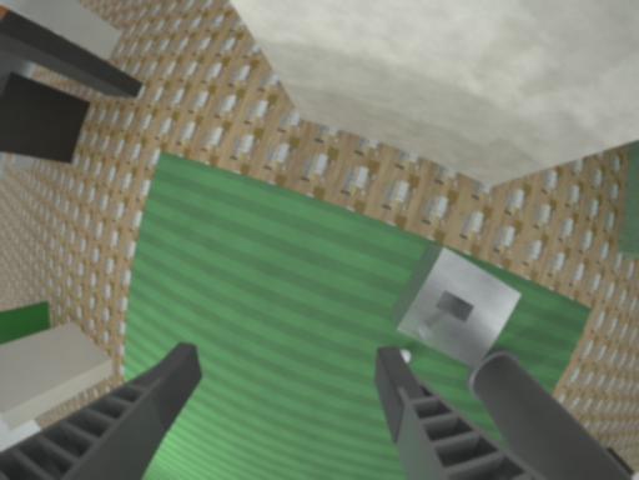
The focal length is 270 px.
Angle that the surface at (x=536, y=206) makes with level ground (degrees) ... 0 deg
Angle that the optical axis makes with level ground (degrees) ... 81 deg
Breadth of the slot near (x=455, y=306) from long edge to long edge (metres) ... 0.022 m
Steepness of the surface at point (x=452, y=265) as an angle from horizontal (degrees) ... 0 deg
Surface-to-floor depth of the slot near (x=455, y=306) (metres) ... 0.040 m
